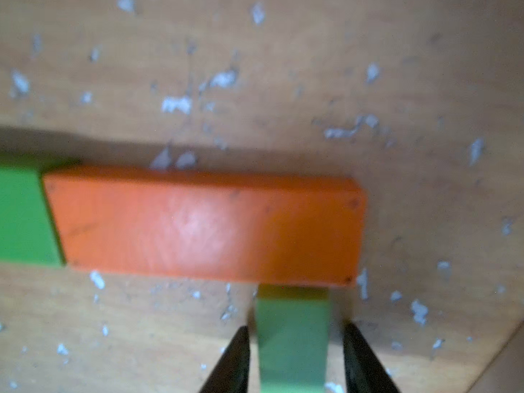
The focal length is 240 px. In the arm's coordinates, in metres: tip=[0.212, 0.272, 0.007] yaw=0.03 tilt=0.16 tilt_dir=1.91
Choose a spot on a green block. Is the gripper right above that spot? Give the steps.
Green block: at (291, 361)
Going straight down, the gripper lands at: (293, 338)
Gap right in the image: about 0.000 m
Gap up in the image: about -0.001 m
Image right, in the arm's axes = (cos(yaw), sin(yaw)) = (cos(0.03), sin(0.03)) = (1.000, 0.030)
Image up, in the arm's axes = (-sin(yaw), cos(yaw)) = (-0.030, 1.000)
Move = gap right * image right + gap up * image up = 0.000 * (1.000, 0.030) + (-0.001) * (-0.030, 1.000) = (0.000, -0.001) m
Goal = tip + move = (0.212, 0.272) + (0.000, -0.001) = (0.212, 0.271) m
Length of the move = sqrt(0.000^2 + (-0.001)^2) = 0.001 m
Lined up (within 0.02 m)? 0.001 < 0.02, so yes
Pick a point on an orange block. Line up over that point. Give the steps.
Orange block: at (203, 227)
Going straight down, the gripper lands at: (293, 338)
Gap right in the image: about -0.025 m
Gap up in the image: about 0.049 m
Image right, in the arm's axes = (cos(yaw), sin(yaw)) = (cos(0.03), sin(0.03)) = (1.000, 0.030)
Image up, in the arm's axes = (-sin(yaw), cos(yaw)) = (-0.030, 1.000)
Move = gap right * image right + gap up * image up = -0.025 * (1.000, 0.030) + 0.049 * (-0.030, 1.000) = (-0.026, 0.048) m
Goal = tip + move = (0.212, 0.272) + (-0.026, 0.048) = (0.186, 0.320) m
Length of the move = sqrt((-0.026)^2 + 0.048^2) = 0.055 m
Lined up to begin with (within 0.02 m)? 0.055 >= 0.02, so no
